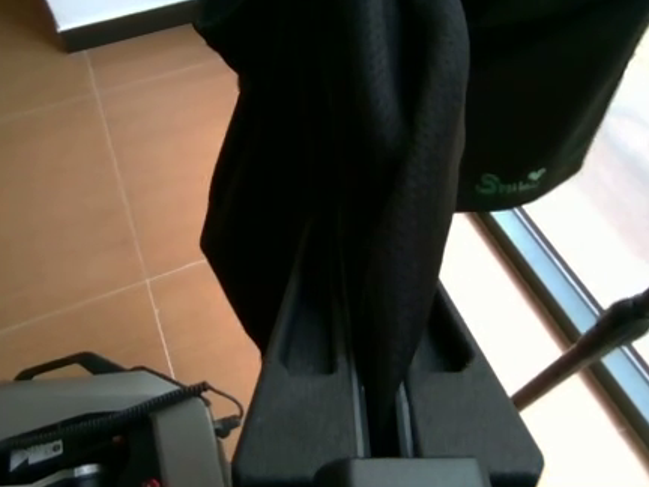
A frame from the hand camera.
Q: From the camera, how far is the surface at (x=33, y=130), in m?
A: around 1.524m
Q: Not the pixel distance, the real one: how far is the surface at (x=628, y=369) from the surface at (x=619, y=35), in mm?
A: around 976mm
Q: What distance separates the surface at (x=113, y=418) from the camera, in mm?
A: around 866mm
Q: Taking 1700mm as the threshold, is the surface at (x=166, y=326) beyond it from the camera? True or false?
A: false
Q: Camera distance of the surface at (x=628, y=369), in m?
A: around 1.166m
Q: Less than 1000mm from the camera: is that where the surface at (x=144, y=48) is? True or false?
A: false
